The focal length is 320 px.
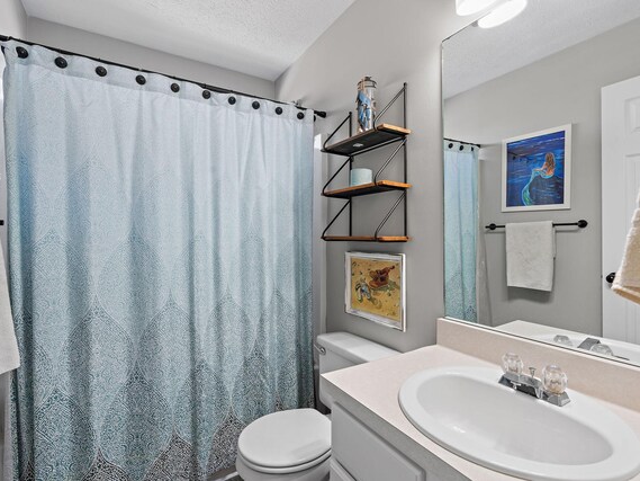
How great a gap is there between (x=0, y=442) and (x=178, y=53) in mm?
2219

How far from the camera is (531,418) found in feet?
2.60

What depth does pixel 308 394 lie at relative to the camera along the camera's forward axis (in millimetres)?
1942

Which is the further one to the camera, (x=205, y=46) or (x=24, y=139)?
(x=205, y=46)

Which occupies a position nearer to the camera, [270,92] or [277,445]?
[277,445]

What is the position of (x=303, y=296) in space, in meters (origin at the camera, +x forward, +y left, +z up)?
(1.93, 0.10, -0.34)

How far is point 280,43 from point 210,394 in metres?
2.05

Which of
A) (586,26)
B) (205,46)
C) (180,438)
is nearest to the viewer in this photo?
(586,26)

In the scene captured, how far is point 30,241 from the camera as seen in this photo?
1312mm

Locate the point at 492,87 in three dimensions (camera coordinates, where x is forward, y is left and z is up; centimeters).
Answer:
(109, -58, 52)

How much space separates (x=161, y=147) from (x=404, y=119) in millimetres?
1148

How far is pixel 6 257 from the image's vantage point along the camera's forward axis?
1.29 m

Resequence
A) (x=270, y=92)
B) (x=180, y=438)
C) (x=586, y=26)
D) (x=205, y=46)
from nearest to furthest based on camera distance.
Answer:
(x=586, y=26)
(x=180, y=438)
(x=205, y=46)
(x=270, y=92)

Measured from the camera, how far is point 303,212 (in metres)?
1.94

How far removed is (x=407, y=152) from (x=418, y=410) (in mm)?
1000

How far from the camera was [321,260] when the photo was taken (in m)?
2.02

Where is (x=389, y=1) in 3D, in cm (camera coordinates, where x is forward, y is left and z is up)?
(144, -31, 106)

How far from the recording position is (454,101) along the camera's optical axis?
1185 mm

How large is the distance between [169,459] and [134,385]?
1.31ft

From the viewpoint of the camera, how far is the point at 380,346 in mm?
1510

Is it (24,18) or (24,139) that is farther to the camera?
(24,18)

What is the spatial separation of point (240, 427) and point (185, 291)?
79cm

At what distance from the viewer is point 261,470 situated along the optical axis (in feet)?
3.86
